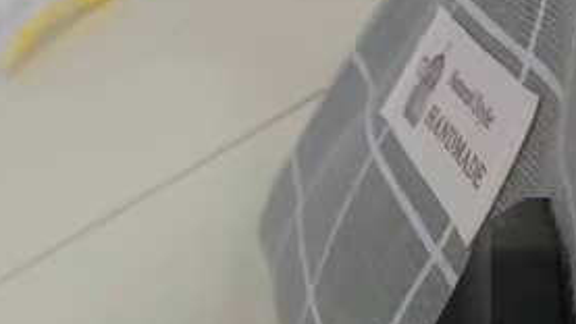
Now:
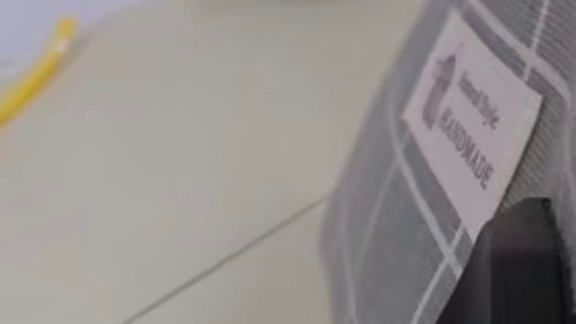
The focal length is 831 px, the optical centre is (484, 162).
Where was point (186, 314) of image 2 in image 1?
hidden
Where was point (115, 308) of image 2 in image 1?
[269, 103]
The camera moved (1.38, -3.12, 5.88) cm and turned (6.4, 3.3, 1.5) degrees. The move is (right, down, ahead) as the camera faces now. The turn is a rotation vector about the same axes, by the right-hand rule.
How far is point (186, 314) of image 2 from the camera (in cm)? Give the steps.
In image 1: hidden, so can't triangulate
Depth ~ 24.8 cm
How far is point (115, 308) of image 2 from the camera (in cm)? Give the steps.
In image 1: (269, 103)
Lens distortion: small
Without the rotation = (269, 103) rotated by (-6.4, -3.3, -1.5) degrees = (217, 202)
Disparity in y = 202 - 308 = -106 px
Pixels from centre = 202 - 162 = 40 px
Depth = (focal length * move down - pixels from centre * move ahead) / disparity = (831 * (-3.12) - 40 * 5.88) / (-106) = (-2592.72 - 235.2) / (-106) = -2827.92 / (-106) = 26.7 cm
